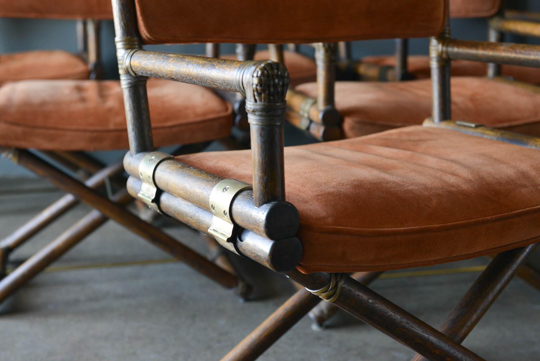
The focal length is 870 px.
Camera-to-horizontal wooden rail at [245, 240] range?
roughly 4.2 feet
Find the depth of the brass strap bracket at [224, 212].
roughly 4.2 feet
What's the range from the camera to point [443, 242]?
roughly 4.2 feet
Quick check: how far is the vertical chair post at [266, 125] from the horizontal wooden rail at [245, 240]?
roughly 0.6 feet
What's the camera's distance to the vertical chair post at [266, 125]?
roughly 3.9 feet
